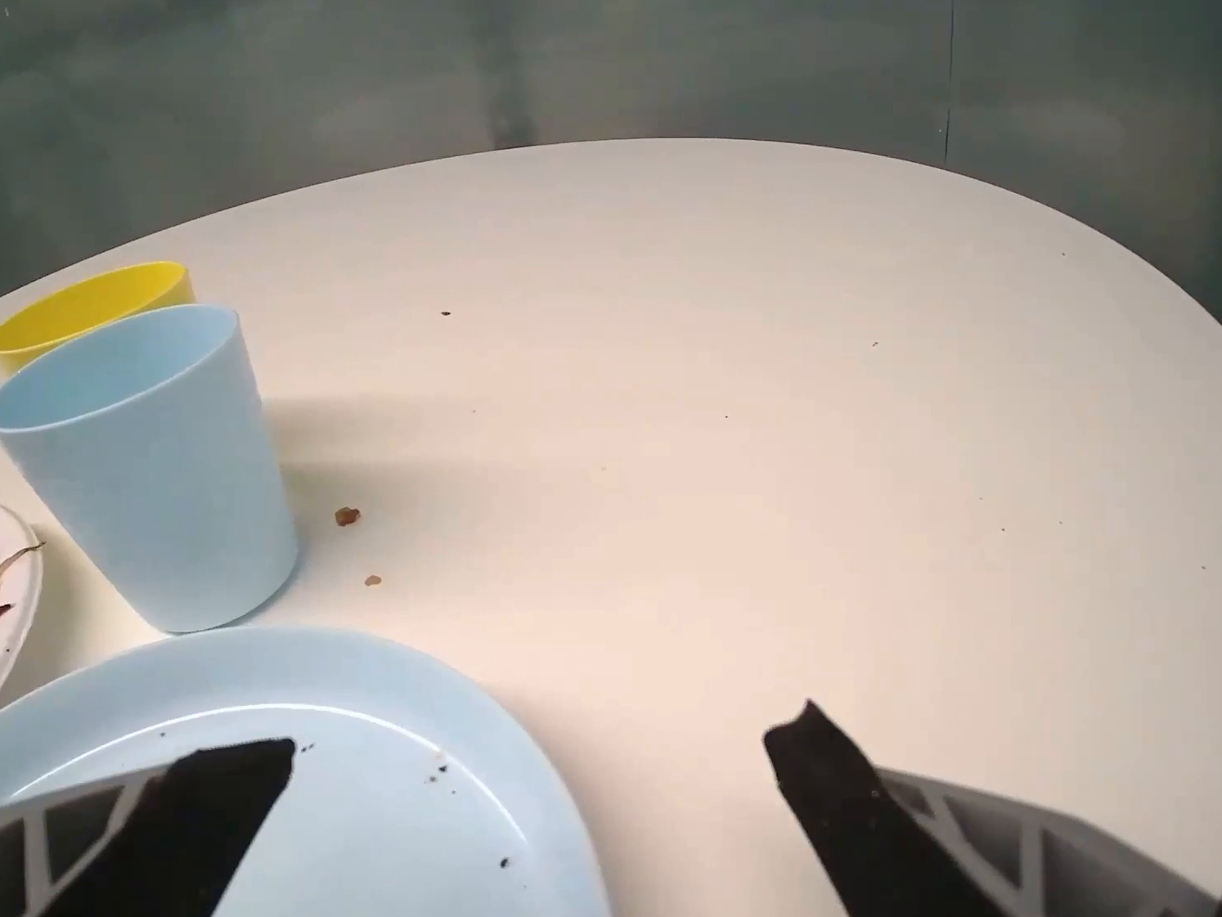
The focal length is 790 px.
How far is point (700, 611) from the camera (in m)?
0.22
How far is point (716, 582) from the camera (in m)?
0.23
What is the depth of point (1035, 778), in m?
0.16
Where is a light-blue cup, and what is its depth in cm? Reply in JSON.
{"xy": [136, 433], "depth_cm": 19.5}
